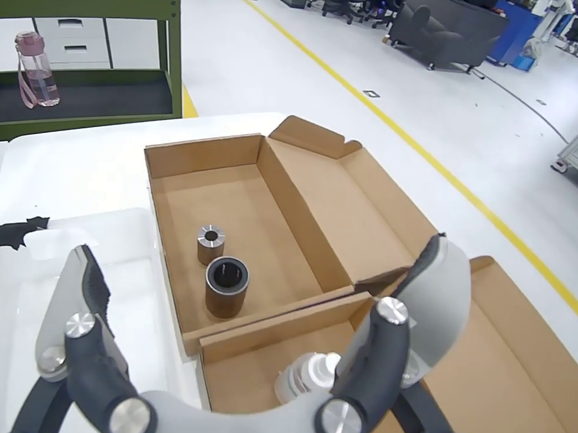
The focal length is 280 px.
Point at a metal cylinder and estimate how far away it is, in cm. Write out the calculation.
Location: (227, 276)
Opposite edges: (205, 287), (247, 287)
Size in the image = 247 − 205 = 42 px
Real size ≈ 4.7 cm
Depth = focal length × real size ÷ size in the image = 280 × 4.7 ÷ 42 = 31.3 cm
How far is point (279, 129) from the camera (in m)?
0.508
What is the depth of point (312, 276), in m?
0.416
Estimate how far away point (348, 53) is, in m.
2.627
